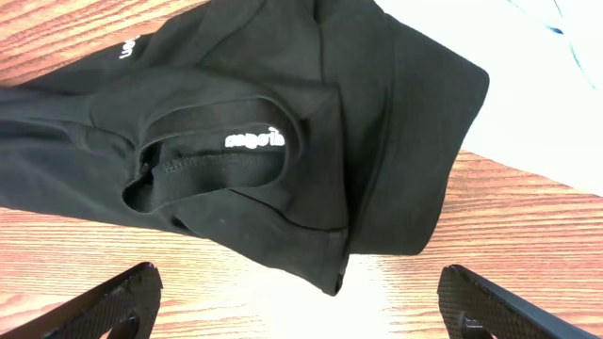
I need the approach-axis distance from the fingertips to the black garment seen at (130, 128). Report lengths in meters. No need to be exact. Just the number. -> 0.15
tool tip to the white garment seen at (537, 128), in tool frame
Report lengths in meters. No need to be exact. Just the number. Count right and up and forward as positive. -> [+0.15, +0.01, +0.12]
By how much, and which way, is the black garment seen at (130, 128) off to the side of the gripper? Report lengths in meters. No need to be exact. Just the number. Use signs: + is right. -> -0.13
